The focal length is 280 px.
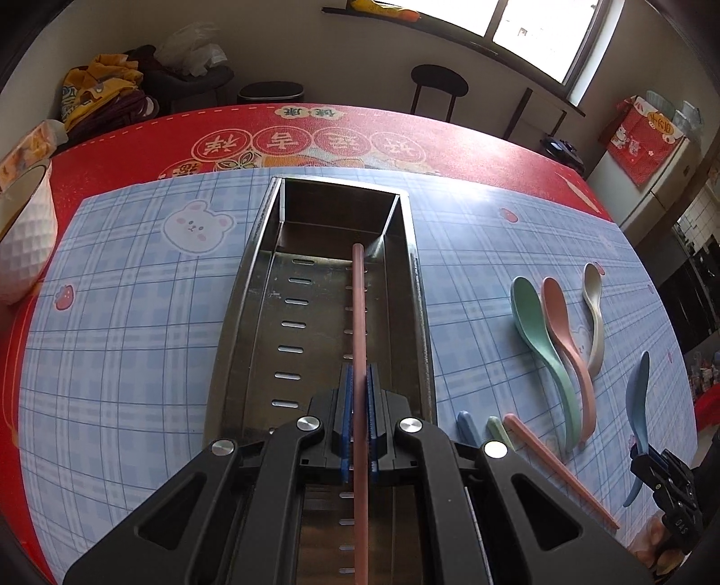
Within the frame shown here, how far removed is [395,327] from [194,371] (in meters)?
0.120

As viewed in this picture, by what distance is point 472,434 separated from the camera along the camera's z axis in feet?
0.462

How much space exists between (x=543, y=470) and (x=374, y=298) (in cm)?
17.8

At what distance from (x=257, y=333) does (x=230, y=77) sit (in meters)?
0.944

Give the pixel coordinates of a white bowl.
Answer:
(23, 243)

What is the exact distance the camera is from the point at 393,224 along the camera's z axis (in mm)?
189

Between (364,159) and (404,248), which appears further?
(364,159)

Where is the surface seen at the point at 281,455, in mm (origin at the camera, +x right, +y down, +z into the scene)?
(-20, 42, 64)

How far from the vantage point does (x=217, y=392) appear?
9.6 cm

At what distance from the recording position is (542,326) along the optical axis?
0.187 metres

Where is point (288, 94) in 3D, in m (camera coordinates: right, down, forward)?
(-0.225, -0.666, 0.699)

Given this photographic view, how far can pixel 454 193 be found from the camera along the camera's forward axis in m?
0.276

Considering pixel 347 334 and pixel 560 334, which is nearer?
pixel 347 334

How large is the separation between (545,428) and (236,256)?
0.843 feet

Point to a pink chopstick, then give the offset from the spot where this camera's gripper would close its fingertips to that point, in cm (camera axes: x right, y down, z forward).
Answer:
(359, 306), offset (0.1, -3.1, 1.2)

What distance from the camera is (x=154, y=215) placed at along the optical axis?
0.185 m

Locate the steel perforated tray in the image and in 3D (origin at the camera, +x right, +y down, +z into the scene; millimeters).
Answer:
(252, 288), at (-54, -6, 136)

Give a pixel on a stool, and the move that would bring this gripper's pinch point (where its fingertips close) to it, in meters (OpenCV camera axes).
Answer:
[439,86], offset (0.327, -0.891, 0.704)

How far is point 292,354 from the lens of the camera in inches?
5.95

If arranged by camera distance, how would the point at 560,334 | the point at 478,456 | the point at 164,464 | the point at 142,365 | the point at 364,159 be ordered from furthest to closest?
the point at 364,159
the point at 560,334
the point at 142,365
the point at 164,464
the point at 478,456

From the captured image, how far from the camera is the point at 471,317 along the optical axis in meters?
0.191
